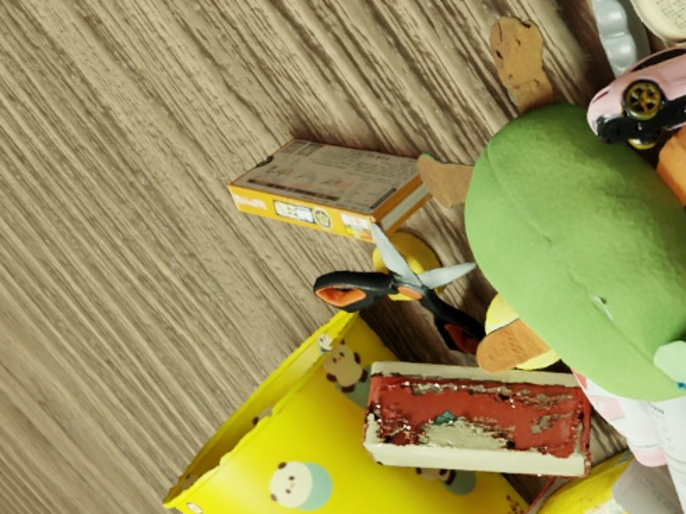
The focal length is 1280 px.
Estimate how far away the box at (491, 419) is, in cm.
95.7
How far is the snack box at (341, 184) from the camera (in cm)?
95.7
